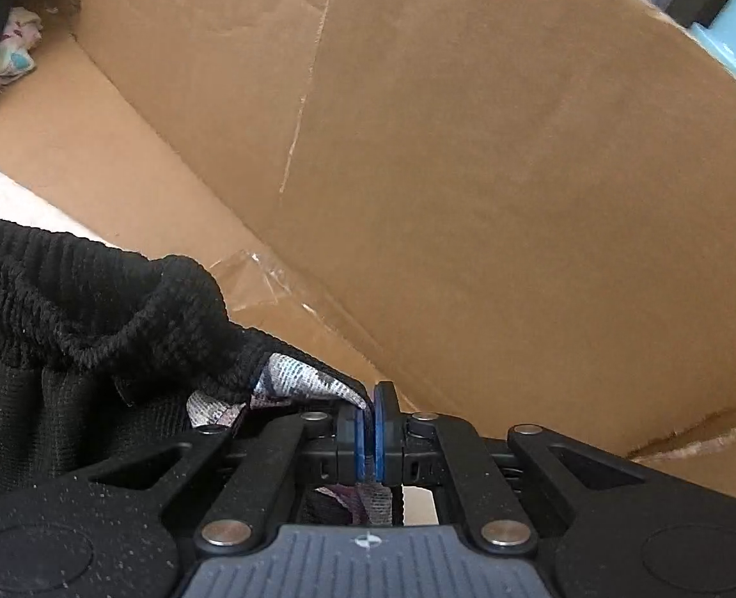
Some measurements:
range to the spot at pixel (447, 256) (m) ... 0.199
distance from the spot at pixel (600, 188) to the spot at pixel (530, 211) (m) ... 0.029
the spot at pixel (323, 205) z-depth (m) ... 0.239
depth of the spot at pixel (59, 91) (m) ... 0.297
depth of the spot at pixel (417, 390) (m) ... 0.256
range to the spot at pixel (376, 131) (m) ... 0.192
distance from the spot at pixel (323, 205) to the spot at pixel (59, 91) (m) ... 0.259
